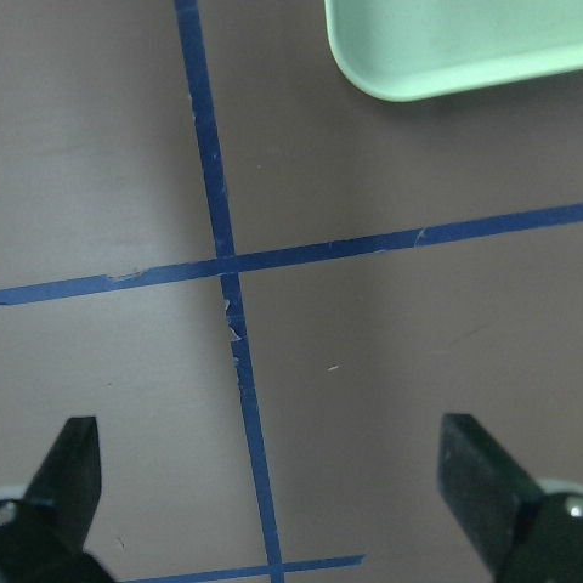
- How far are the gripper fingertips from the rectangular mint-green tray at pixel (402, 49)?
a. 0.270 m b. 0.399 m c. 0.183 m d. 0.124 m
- c.
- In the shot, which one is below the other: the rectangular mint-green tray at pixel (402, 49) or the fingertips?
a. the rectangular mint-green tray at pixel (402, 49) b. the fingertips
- b.
